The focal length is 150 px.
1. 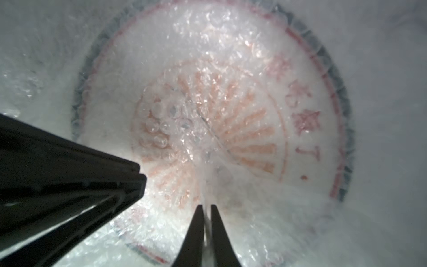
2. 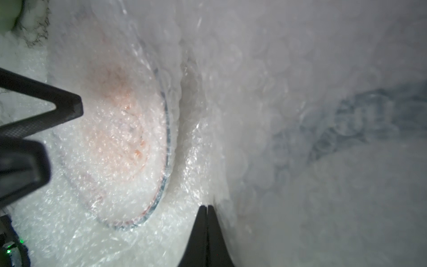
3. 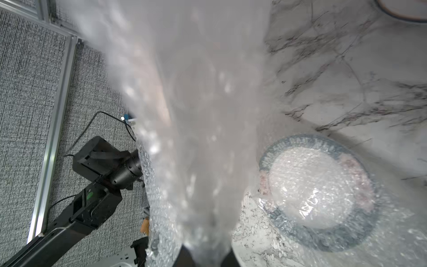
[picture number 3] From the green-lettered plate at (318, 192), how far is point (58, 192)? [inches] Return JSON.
{"answer_in": 34.2}
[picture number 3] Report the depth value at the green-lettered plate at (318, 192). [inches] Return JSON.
{"answer_in": 10.9}
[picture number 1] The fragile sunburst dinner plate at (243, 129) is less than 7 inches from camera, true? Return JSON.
{"answer": true}
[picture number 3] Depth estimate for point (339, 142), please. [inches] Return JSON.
{"answer_in": 10.5}
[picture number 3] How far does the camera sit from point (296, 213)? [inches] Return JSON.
{"answer_in": 11.7}
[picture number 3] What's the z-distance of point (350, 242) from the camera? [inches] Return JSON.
{"answer_in": 9.5}
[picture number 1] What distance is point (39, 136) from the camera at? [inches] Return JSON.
{"answer_in": 2.1}
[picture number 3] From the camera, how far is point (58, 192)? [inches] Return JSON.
{"answer_in": 22.9}
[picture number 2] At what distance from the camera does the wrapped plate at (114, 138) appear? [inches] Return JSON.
{"answer_in": 5.2}
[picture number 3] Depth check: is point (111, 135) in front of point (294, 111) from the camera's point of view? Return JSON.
{"answer": false}
